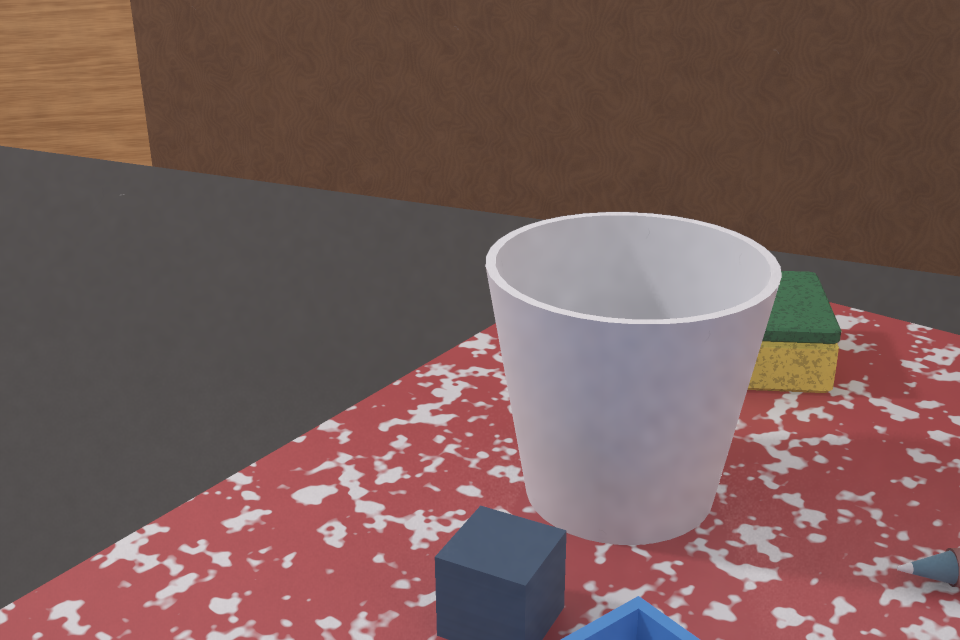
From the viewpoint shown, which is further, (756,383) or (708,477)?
(756,383)

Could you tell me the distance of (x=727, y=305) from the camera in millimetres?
362

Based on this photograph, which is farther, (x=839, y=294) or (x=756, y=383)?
(x=839, y=294)

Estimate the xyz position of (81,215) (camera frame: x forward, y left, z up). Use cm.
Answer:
(61.8, 21.8, 5.7)

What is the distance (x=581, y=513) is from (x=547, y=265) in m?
0.08

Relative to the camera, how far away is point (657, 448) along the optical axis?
0.32 meters

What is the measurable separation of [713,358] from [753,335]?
1.6cm

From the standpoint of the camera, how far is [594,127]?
816mm

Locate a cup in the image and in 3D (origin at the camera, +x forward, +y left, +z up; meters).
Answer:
(627, 385), at (0.311, -0.041, -0.018)

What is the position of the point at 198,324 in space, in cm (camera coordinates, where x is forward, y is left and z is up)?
(49.1, 12.2, -0.2)

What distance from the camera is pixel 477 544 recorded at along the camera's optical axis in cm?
30.3

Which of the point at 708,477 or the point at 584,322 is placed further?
the point at 708,477

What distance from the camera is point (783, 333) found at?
42.0 cm

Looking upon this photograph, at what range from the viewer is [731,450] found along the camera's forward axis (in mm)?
394

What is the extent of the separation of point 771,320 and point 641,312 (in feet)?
0.23

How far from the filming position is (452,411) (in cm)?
42.0

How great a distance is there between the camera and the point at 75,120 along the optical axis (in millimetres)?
3068

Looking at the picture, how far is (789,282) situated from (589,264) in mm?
119
